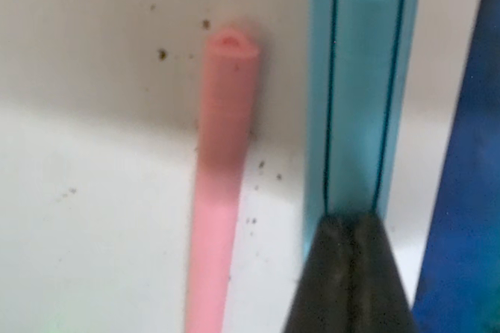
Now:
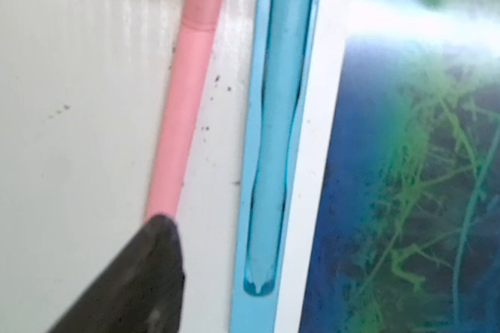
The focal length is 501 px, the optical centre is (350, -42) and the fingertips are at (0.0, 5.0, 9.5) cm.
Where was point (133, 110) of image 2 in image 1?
[155, 198]
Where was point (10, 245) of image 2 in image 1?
[39, 321]
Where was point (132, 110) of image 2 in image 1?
[153, 198]
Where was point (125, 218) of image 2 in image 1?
[163, 308]
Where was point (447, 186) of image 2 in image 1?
out of view
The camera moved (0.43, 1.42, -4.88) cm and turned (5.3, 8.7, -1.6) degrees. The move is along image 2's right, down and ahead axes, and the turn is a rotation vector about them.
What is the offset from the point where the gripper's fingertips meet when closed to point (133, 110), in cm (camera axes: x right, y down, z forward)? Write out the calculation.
Same point in image 1: (155, 198)
Lens distortion: small
With the camera's turn undone = (155, 198) rotated by (-5.3, -8.7, 1.6) degrees = (39, 273)
Parallax in y = 273 - 110 = 163 px
Pixels from centre = 273 - (-42) = 315 px
Depth = (focal length * move down - pixels from centre * move ahead) / parallax = (501 * 1.42 - 315 * (-4.88)) / 163 = (711.42 - (-1537.2)) / 163 = 2248.62 / 163 = 13.8 cm
Right of the camera ~ -6.0 cm
Down from the camera ~ 3.9 cm
From the fingertips = (right, down, depth) - fingertips = (-6.0, 3.9, 13.8) - (0.0, 5.0, 9.5) = (-6.0, -1.1, 4.3) cm
Between the fingers? no
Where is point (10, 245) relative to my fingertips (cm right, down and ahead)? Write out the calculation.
Same point in image 1: (39, 321)
Lens distortion: small
With the camera's turn undone = (39, 321) rotated by (-5.3, -8.7, 1.6) degrees = (-125, 439)
Parallax in y = 439 - 245 = 194 px
Pixels from centre = 439 - (-42) = 481 px
Depth = (focal length * move down - pixels from centre * move ahead) / parallax = (501 * 1.42 - 481 * (-4.88)) / 194 = (711.42 - (-2347.28)) / 194 = 3058.7 / 194 = 15.8 cm
Right of the camera ~ -10.8 cm
Down from the camera ~ 8.5 cm
From the fingertips = (right, down, depth) - fingertips = (-10.8, 8.5, 15.8) - (0.0, 5.0, 9.5) = (-10.8, 3.5, 6.3) cm
Between the fingers? no
